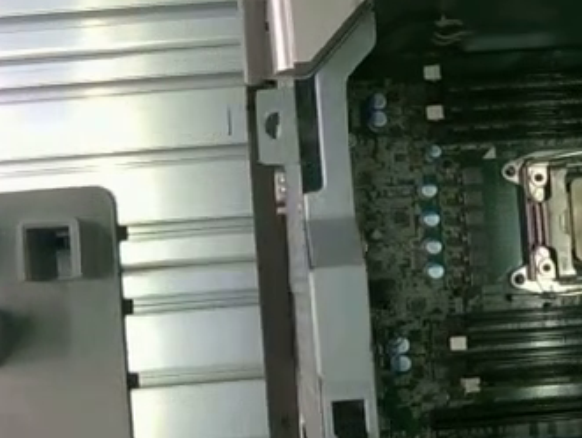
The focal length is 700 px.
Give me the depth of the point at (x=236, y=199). 14.8 inches
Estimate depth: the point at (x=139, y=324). 14.5 inches
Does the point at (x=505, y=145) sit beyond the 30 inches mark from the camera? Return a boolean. False
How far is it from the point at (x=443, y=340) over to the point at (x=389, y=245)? 2.2 inches
